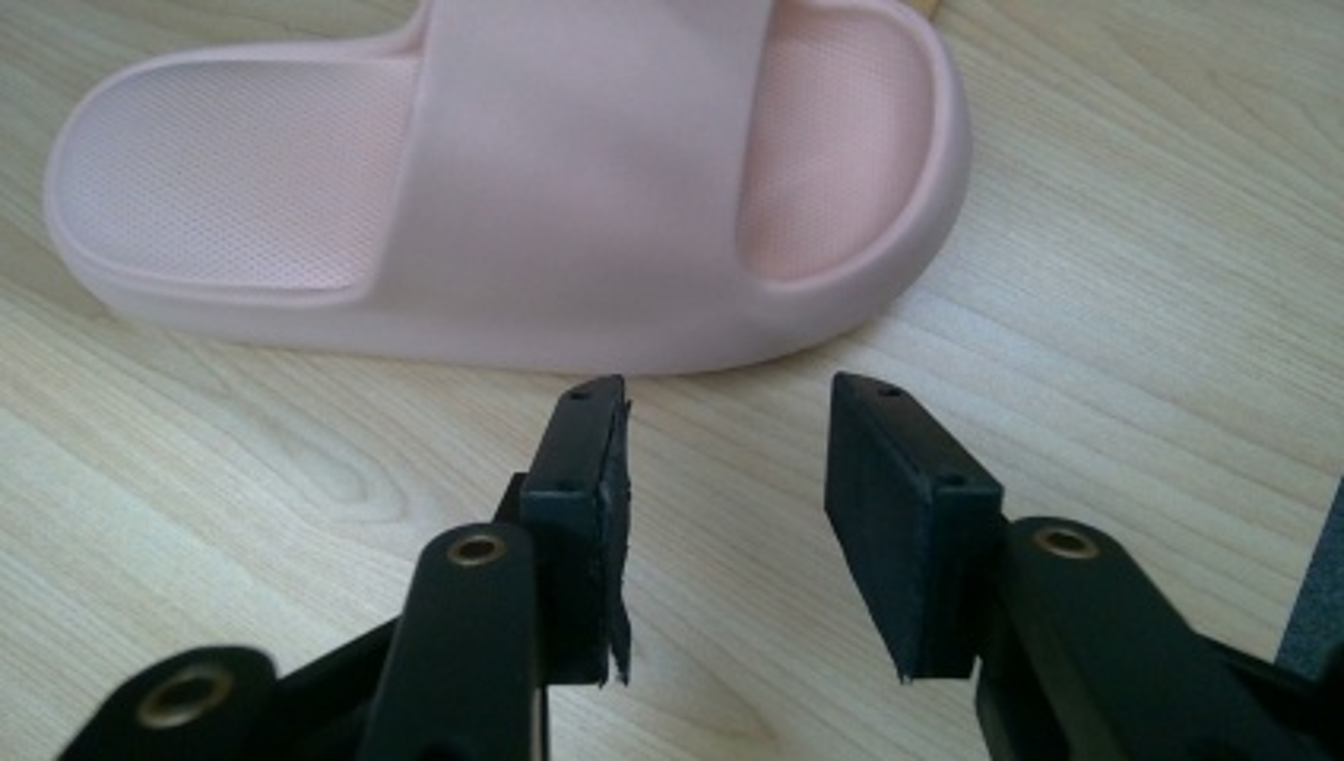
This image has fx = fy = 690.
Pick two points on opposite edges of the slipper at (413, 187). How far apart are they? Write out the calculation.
Real span ≈ 25.0 cm
Edge pixels: (45, 187), (965, 187)
Span in the image = 965 - 45 = 920 px
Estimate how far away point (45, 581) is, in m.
0.197
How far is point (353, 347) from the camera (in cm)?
19.3
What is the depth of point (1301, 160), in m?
0.204
